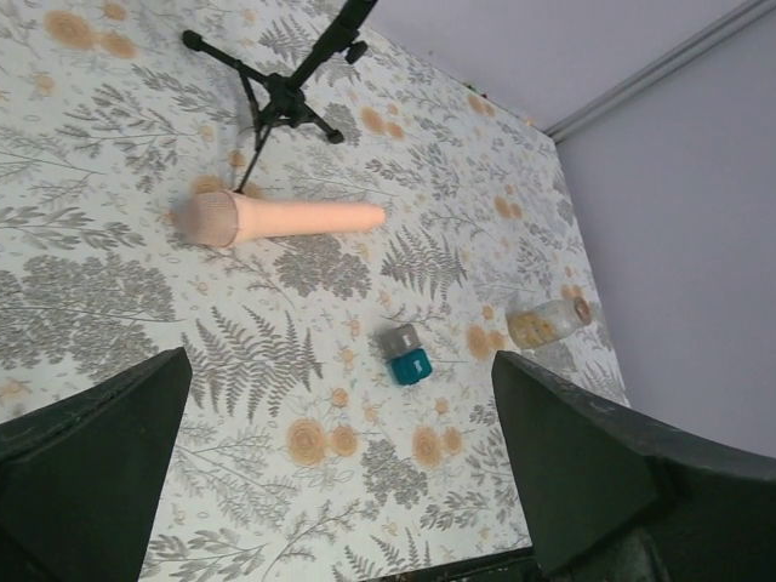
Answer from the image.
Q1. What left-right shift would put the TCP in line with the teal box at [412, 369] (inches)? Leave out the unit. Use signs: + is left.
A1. -2.7

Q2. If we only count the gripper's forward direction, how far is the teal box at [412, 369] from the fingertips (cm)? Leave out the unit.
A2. 20.0

